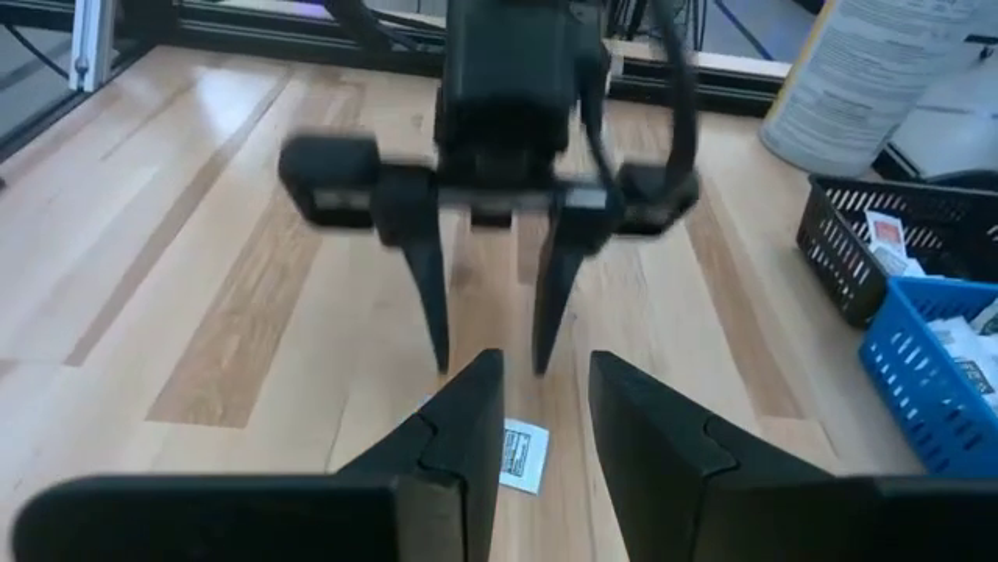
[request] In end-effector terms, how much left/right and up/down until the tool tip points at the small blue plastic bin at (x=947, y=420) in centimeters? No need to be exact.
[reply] right 21; down 9
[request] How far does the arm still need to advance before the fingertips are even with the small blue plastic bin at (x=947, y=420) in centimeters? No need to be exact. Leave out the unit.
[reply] 11
